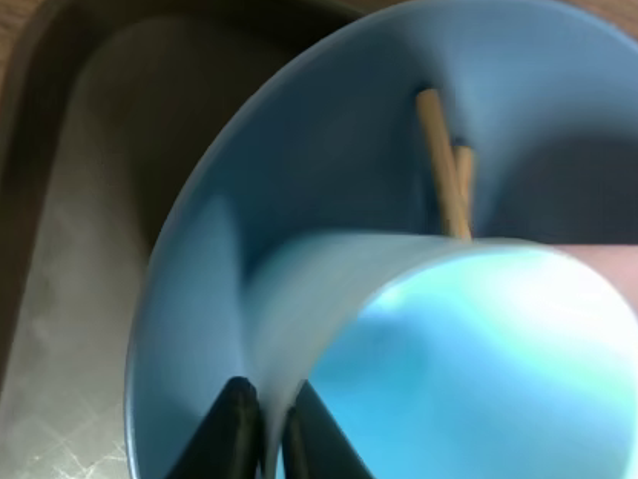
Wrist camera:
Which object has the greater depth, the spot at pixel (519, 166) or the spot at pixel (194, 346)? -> spot at pixel (519, 166)
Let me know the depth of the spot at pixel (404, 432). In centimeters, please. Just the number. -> 14.6
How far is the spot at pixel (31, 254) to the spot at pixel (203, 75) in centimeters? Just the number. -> 7.5
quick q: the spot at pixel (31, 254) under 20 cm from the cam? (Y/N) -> Y
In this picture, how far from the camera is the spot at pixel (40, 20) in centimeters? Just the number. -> 13.2
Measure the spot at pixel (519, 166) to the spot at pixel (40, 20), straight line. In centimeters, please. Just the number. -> 16.3
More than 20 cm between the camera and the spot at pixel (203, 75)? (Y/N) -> N
